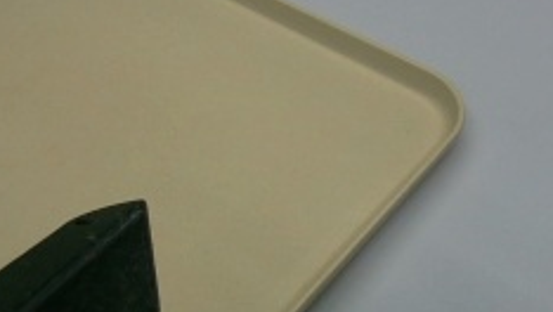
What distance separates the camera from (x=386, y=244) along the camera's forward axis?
0.20m

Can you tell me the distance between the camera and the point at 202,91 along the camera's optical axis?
0.28 meters

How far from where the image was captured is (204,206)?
22.5 centimetres

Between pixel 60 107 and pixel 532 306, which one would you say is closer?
pixel 532 306

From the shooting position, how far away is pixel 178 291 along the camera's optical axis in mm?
199

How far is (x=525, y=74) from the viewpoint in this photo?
269 millimetres

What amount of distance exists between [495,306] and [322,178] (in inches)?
3.58

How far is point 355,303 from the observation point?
0.620 feet

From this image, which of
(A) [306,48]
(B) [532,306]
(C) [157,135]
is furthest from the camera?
(A) [306,48]

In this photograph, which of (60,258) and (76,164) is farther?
(76,164)

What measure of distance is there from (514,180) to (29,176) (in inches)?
8.54

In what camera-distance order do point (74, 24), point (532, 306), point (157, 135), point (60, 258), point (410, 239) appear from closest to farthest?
1. point (60, 258)
2. point (532, 306)
3. point (410, 239)
4. point (157, 135)
5. point (74, 24)

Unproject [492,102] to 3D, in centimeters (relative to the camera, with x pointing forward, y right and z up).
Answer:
(25.6, 11.3, 2.8)

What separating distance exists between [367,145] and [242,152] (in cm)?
5.8

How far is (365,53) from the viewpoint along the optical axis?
0.907ft

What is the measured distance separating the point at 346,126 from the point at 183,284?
106mm

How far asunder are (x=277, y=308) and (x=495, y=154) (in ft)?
0.41

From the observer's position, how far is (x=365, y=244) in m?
0.20

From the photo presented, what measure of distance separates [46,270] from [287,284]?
13.3cm

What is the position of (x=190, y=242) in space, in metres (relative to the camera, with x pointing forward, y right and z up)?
(0.214, -0.034, -0.035)

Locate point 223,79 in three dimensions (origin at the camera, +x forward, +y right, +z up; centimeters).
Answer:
(28.1, -2.7, 4.0)

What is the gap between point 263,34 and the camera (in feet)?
1.00

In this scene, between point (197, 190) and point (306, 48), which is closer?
point (197, 190)
